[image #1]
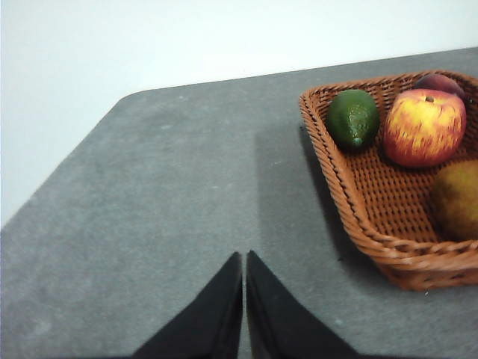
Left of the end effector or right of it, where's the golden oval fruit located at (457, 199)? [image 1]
Right.
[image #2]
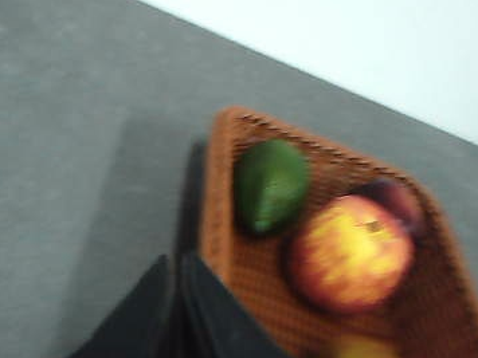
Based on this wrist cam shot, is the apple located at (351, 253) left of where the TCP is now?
No.
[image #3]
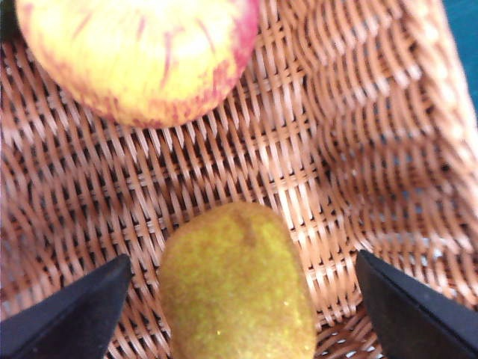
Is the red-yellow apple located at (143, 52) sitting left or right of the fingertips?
Left.
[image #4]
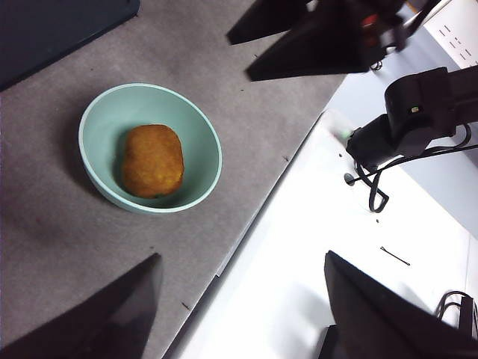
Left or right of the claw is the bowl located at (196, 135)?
Left.
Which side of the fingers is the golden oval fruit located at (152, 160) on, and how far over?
80 mm to the left.
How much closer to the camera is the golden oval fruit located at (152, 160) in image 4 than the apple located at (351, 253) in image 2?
79 mm.
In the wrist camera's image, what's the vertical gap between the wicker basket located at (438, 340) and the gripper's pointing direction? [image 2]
195 mm down.
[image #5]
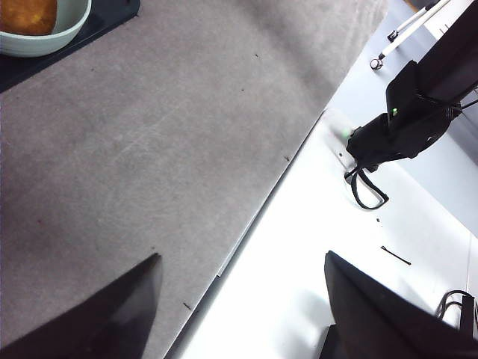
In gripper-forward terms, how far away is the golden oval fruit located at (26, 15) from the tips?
About 223 mm.
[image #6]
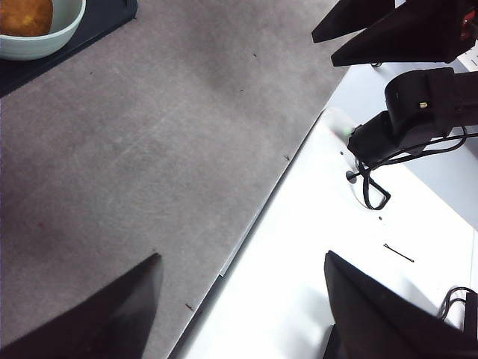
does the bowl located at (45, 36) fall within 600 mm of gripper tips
Yes.
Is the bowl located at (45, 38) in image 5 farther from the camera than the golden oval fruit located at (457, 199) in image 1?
Yes.
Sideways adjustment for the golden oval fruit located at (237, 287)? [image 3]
3 mm to the left.
